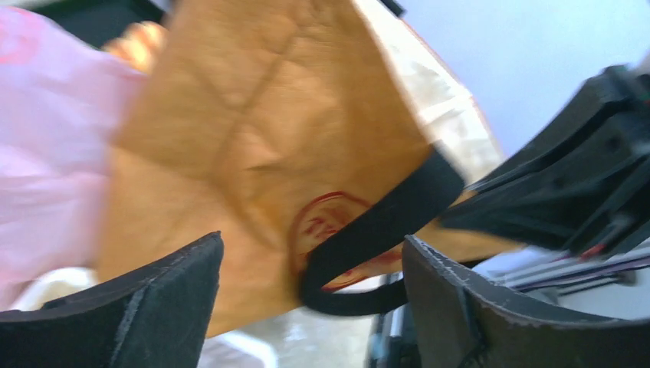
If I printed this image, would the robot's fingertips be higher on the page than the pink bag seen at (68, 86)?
no
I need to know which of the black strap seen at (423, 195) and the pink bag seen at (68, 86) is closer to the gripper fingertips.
the black strap
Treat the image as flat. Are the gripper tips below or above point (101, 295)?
above
